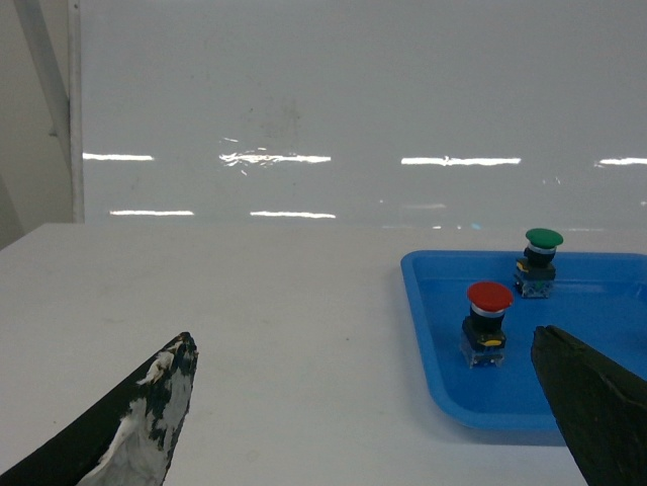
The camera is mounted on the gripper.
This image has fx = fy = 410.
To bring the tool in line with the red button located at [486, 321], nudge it right.
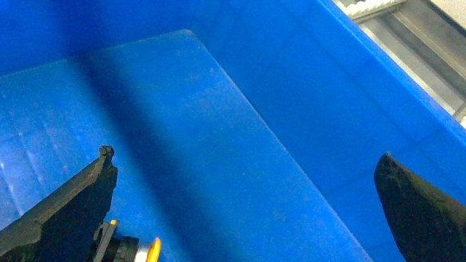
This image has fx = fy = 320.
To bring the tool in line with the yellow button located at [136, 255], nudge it left.
